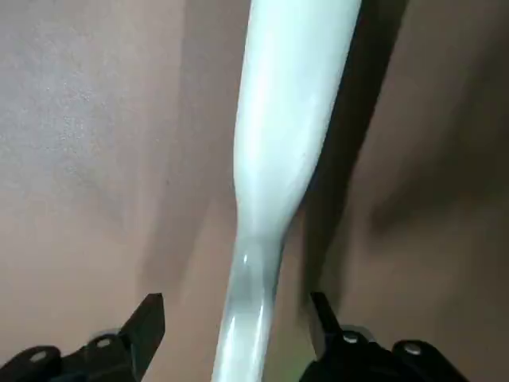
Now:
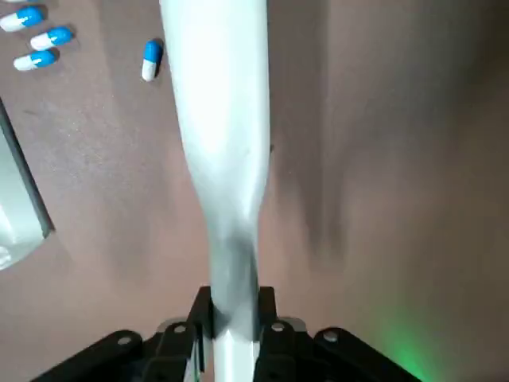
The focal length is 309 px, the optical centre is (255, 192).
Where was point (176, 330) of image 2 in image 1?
on the gripper
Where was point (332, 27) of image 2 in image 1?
out of view
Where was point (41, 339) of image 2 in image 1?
out of view
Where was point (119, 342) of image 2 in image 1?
on the gripper
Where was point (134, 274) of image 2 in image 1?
out of view
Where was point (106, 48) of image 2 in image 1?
out of view
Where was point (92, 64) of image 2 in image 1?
out of view
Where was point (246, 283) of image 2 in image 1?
moved
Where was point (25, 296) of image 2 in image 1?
out of view
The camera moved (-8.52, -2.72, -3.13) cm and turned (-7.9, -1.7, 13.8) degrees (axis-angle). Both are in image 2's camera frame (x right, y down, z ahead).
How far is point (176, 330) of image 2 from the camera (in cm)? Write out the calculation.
In image 1: it moves with the camera, so can't triangulate
Depth ≈ 10.7 cm
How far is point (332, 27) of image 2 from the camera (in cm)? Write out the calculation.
In image 1: out of view, so can't triangulate
Depth ≈ 16.5 cm
